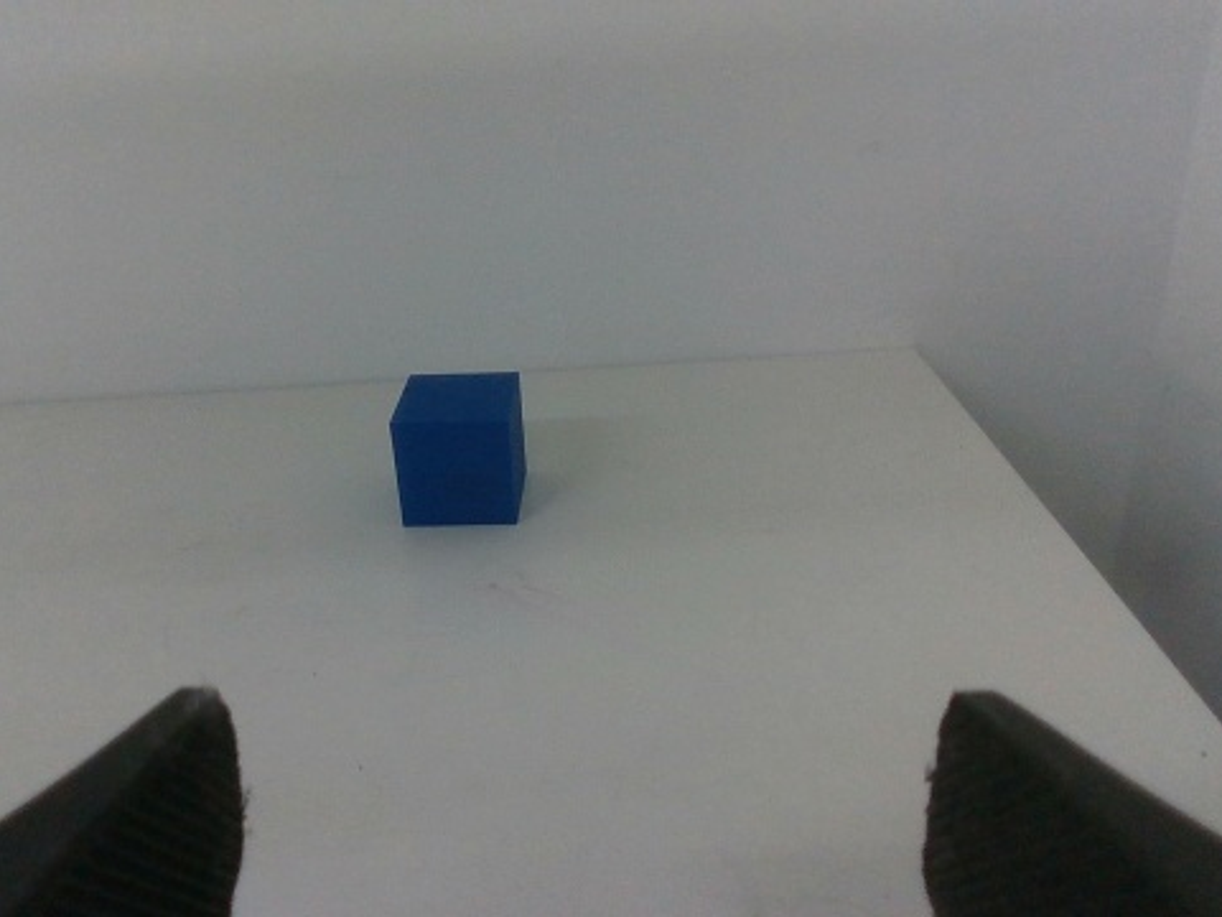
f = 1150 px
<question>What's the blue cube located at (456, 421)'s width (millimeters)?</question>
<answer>54 mm</answer>
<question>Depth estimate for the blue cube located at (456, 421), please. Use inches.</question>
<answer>18.4 in</answer>
